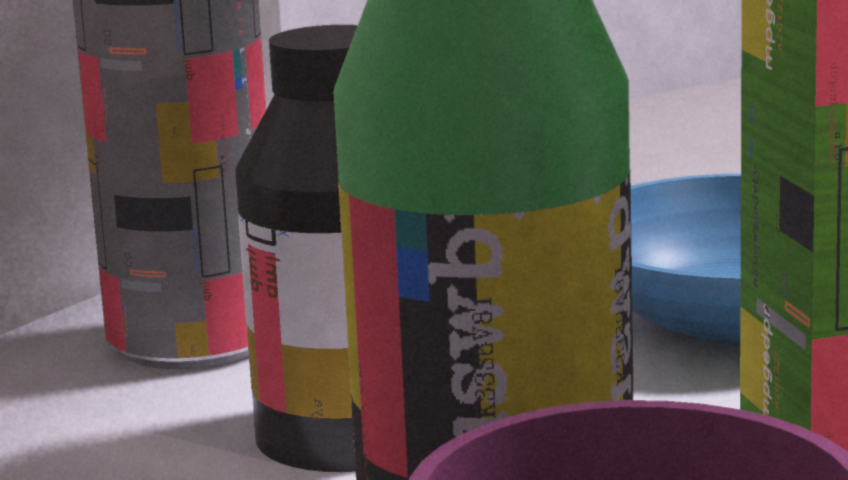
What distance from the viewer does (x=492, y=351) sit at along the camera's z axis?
0.379 meters

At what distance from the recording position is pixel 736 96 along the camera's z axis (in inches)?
150.77

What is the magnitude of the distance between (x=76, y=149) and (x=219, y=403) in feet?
0.392

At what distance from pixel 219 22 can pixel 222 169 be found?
1.66 inches

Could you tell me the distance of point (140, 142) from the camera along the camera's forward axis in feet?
1.890

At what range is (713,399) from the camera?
1.839 feet

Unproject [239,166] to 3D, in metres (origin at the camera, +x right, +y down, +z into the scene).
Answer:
(-0.047, -0.019, 0.522)

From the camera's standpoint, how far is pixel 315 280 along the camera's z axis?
51.0 cm

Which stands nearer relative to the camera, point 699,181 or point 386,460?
point 386,460

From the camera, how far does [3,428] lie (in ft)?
1.848

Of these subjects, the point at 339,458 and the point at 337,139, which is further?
the point at 339,458

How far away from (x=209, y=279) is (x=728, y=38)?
342.5 cm

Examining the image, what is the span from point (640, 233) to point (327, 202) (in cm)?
17.3

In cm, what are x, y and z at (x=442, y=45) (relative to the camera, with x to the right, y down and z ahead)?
(0.3, -3.5, 36.8)

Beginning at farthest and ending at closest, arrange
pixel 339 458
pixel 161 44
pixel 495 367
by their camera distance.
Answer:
pixel 161 44 > pixel 339 458 > pixel 495 367

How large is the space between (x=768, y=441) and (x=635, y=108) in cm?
346.3

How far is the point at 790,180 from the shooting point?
1.540ft

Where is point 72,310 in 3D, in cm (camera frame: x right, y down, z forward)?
(-11.3, 2.3, 65.4)

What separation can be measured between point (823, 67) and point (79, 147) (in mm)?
283

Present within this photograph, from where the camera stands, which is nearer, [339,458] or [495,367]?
[495,367]

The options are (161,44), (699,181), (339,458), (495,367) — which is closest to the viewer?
(495,367)

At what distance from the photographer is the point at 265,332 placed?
523 millimetres

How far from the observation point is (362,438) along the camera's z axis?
1.320 ft
